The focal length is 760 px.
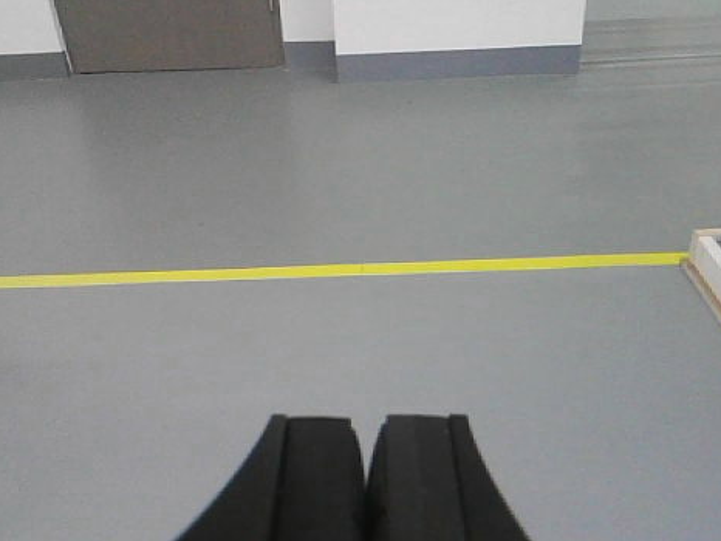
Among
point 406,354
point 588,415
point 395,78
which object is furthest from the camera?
point 395,78

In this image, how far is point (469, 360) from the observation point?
1.52 meters

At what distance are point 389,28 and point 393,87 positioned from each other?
0.22 m

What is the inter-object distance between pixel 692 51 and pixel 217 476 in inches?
105.01

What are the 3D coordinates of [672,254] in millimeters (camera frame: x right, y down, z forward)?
(744, -39, 1823)

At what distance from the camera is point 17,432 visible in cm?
142.3

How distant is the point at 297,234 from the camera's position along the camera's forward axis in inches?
79.17

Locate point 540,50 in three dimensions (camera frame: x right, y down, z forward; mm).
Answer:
(697, -855, 2962)

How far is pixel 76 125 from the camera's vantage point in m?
2.79

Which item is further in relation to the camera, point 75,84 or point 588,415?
point 75,84

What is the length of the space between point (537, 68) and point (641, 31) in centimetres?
45.6

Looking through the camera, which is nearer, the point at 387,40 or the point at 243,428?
the point at 243,428

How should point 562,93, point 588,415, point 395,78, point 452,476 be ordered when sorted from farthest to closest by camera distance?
point 395,78
point 562,93
point 588,415
point 452,476

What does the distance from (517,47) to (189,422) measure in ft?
7.00

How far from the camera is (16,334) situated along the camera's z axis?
1.69 m

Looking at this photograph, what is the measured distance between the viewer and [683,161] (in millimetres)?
2241

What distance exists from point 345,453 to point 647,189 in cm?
211.3

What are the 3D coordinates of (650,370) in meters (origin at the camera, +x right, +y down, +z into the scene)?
(0.558, 0.192, 1.470)

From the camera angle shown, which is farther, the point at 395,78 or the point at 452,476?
the point at 395,78

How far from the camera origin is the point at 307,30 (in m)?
3.18

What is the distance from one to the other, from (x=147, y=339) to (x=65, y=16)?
81.70 inches

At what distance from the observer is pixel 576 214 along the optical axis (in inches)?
79.39

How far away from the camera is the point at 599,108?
103.48 inches
